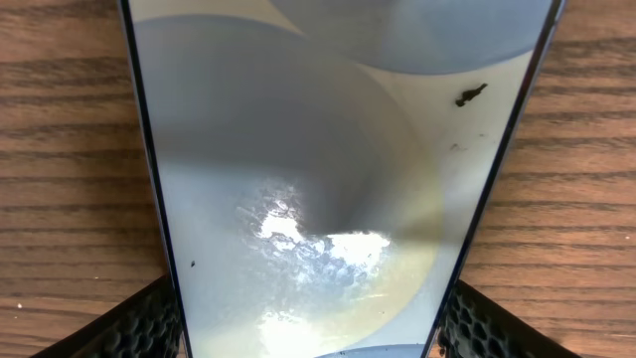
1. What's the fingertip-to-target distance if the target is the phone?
2.2 in.
